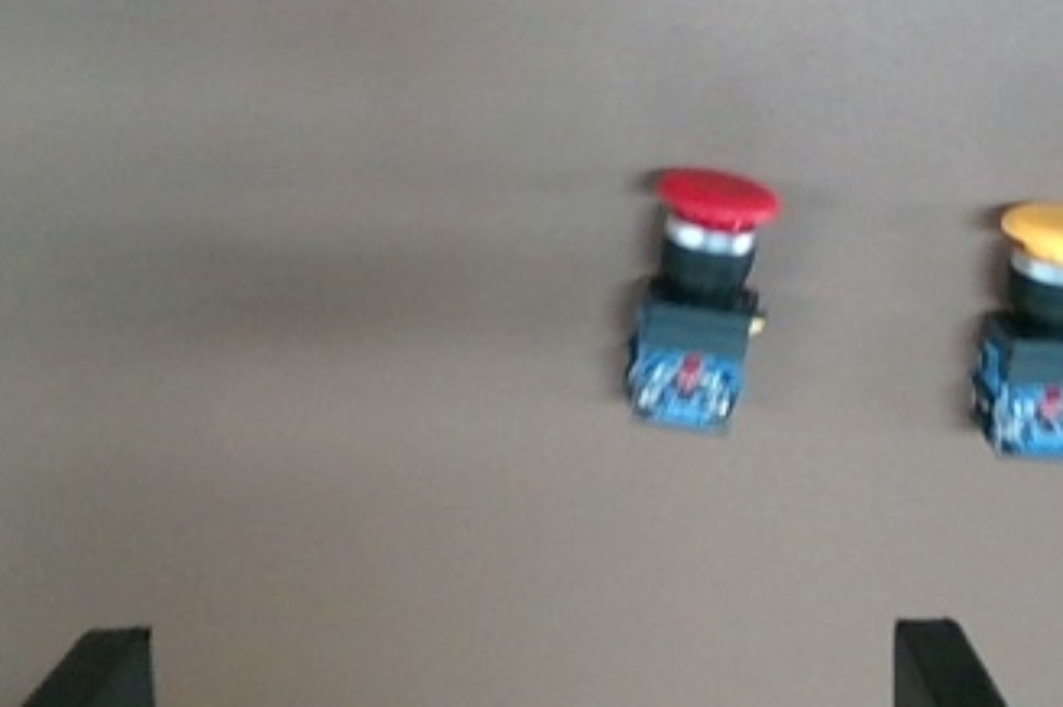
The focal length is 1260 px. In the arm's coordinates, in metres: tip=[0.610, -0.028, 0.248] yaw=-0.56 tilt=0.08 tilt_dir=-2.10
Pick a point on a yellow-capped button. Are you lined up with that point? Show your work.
Yellow-capped button: at (1058, 231)
Spot straight below the gripper: (564, 222)
Error right in the image ≈ 0.151 m
Error up in the image ≈ 0.002 m
Image right, in the arm's axes = (cos(yaw), sin(yaw)) = (cos(-0.56), sin(-0.56)) = (0.847, -0.531)
Image up, in the arm's axes = (-sin(yaw), cos(yaw)) = (0.531, 0.847)
Move = error right * image right + error up * image up = 0.151 * (0.847, -0.531) + 0.002 * (0.531, 0.847) = (0.129, -0.078) m
Goal = tip + move = (0.610, -0.028) + (0.129, -0.078) = (0.739, -0.106) m
Length of the move = sqrt(0.129^2 + (-0.078)^2) = 0.151 m
Lined up (within 0.02 m)? 0.151 >= 0.02, so no
